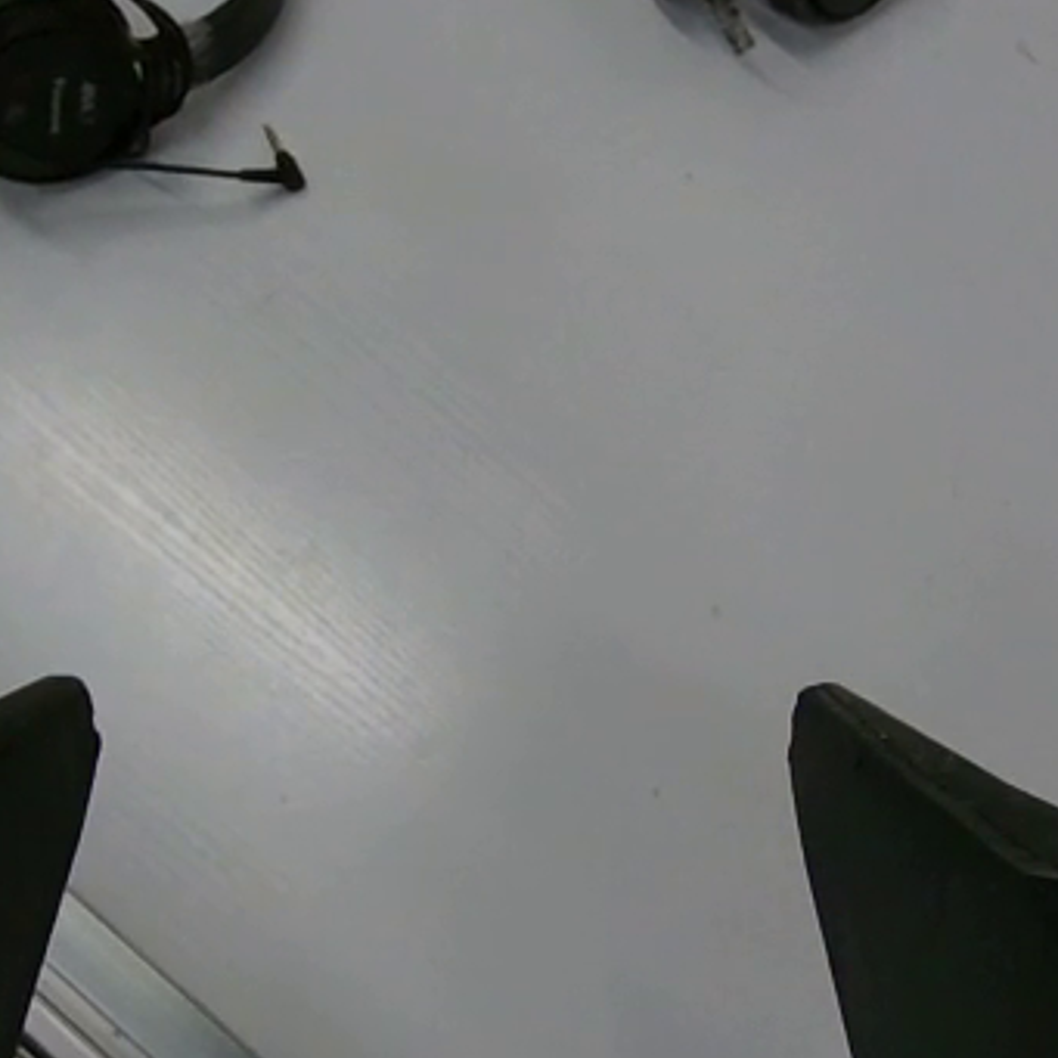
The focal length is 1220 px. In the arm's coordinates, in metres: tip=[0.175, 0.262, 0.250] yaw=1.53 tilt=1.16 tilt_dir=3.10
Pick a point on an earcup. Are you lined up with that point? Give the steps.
Earcup: at (44, 94)
Where the gripper would land if lowered vertically: (458, 834)
Offset right in the picture: about -0.134 m
Offset up in the picture: about 0.226 m
Picture right, in the arm's axes = (cos(yaw), sin(yaw)) = (cos(1.53), sin(1.53)) = (0.041, 0.999)
Picture up, in the arm's axes = (-sin(yaw), cos(yaw)) = (-0.999, 0.041)
Move = offset right * picture right + offset up * picture up = -0.134 * (0.041, 0.999) + 0.226 * (-0.999, 0.041) = (-0.231, -0.125) m
Goal = tip + move = (0.175, 0.262) + (-0.231, -0.125) = (-0.056, 0.137) m
Length of the move = sqrt((-0.231)^2 + (-0.125)^2) = 0.263 m
Lined up (within 0.02 m)? 0.263 >= 0.02, so no
